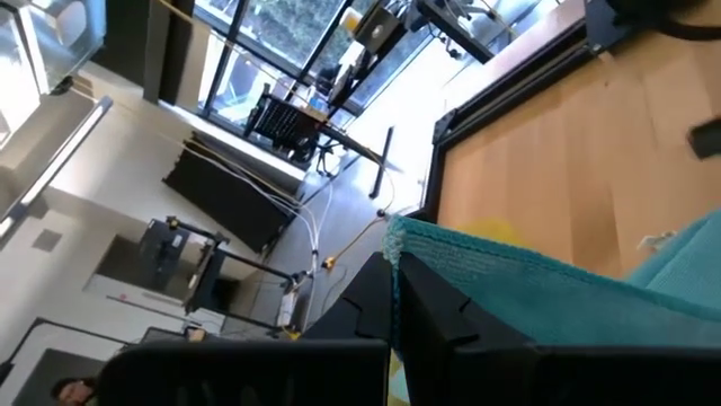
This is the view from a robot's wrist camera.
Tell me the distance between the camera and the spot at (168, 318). 4.31 m
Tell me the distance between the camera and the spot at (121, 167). 4.32 m
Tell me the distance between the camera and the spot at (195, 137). 4.71 m
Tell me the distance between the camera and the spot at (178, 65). 4.15 m
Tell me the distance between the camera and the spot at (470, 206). 0.58 m
